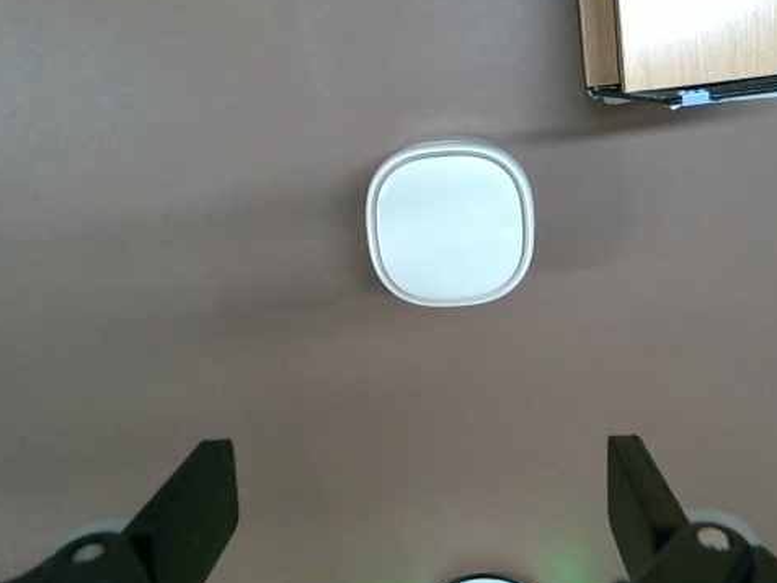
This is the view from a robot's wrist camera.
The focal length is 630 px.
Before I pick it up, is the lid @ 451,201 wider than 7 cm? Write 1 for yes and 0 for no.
1
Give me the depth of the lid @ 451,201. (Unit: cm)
The depth is 49.2 cm.
